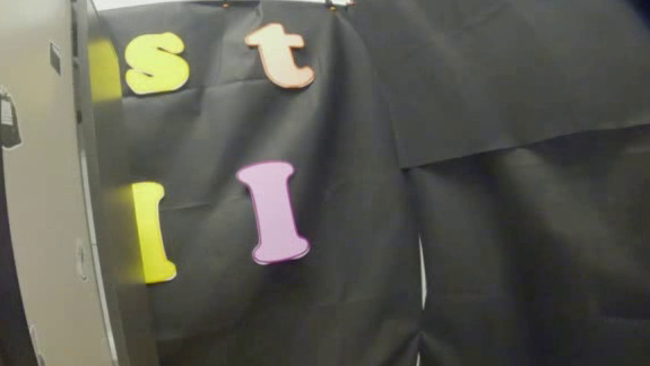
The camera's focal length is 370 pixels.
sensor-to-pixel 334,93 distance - 1084 millimetres.
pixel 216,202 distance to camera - 935 millimetres.
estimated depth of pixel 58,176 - 271 millimetres.
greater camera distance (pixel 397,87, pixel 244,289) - Pixel 397,87.
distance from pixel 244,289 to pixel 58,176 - 729 millimetres.
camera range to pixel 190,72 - 1005 millimetres.
